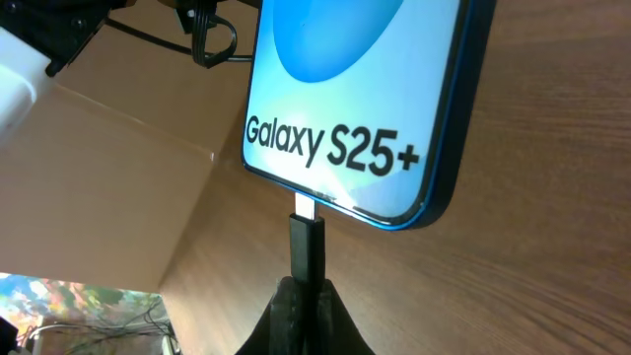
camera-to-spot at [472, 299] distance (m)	0.30
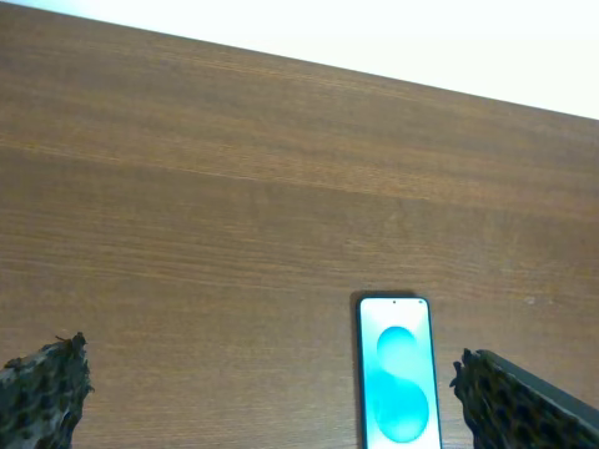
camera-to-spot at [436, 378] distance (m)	0.40
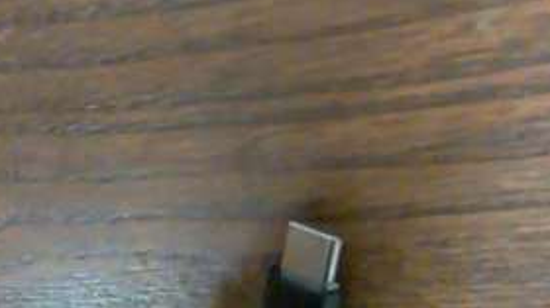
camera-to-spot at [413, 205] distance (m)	0.08
